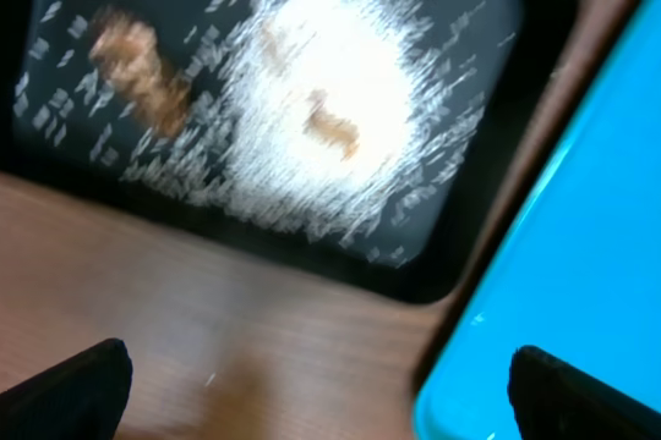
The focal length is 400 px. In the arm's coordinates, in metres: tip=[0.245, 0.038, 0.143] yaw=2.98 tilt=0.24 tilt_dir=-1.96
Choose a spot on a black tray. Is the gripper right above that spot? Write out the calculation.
Black tray: at (411, 270)
Going straight down, the gripper lands at: (307, 223)
Offset right in the picture ≈ 0.064 m
Offset up in the picture ≈ -0.030 m
Picture right, in the arm's axes = (cos(yaw), sin(yaw)) = (cos(2.98), sin(2.98)) = (-0.987, 0.161)
Picture up, in the arm's axes = (-sin(yaw), cos(yaw)) = (-0.161, -0.987)
Move = offset right × picture right + offset up × picture up = 0.064 × (-0.987, 0.161) + (-0.030) × (-0.161, -0.987) = (-0.058, 0.040) m
Goal = tip + move = (0.245, 0.038) + (-0.058, 0.040) = (0.187, 0.078) m
Distance to move = √((-0.058)² + 0.040²) = 0.070 m
Lined up (within 0.02 m)? 0.070 ≥ 0.02, so no
